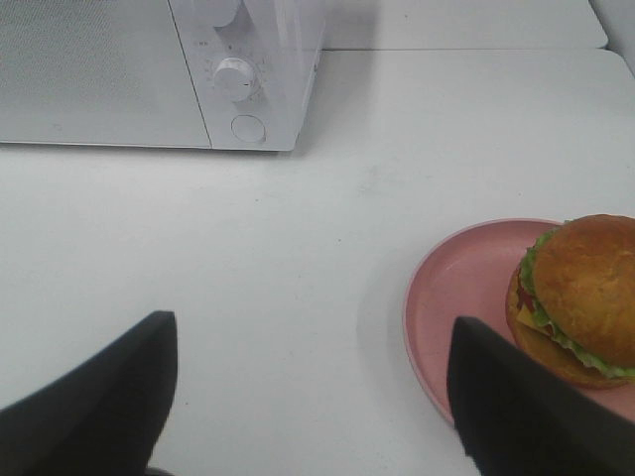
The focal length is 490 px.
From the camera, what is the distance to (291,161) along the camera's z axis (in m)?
0.545

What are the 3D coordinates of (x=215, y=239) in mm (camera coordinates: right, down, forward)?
(-98, 20, 478)

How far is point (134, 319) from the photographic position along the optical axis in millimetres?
424

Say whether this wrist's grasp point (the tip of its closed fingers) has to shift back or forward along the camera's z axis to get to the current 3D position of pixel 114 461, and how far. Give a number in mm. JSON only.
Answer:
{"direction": "back", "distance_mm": 42}

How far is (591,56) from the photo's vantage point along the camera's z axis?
2.104 ft

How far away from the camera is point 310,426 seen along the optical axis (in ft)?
1.159

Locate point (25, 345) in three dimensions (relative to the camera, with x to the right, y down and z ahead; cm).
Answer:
(-24.3, 10.5, 41.6)

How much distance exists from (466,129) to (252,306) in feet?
1.037

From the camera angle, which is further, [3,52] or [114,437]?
[3,52]

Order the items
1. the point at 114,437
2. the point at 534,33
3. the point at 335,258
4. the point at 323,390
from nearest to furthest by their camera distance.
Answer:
the point at 114,437
the point at 323,390
the point at 335,258
the point at 534,33

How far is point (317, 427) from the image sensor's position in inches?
13.87

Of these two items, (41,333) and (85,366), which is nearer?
(85,366)

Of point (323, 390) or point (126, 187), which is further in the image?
point (126, 187)

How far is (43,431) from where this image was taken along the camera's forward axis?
0.209ft

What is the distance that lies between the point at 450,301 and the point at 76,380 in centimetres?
36.3

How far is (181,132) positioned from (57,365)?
0.832ft

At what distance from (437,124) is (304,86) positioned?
158mm

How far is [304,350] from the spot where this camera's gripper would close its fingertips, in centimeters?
28.2

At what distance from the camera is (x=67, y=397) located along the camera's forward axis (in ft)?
0.244

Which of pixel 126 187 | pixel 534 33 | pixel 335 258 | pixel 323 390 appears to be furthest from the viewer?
pixel 534 33

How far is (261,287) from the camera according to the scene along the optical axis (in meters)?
0.437

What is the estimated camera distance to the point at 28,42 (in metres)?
0.465

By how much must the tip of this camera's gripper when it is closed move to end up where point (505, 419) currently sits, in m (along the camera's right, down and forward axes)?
(0.036, 0.008, -0.023)

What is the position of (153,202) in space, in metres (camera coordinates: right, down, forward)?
(-0.172, -0.017, 0.519)

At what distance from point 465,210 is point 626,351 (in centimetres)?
20.9

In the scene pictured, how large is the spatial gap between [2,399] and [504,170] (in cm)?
49.2

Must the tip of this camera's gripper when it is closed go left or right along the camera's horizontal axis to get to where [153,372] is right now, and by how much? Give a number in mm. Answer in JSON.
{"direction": "left", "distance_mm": 32}
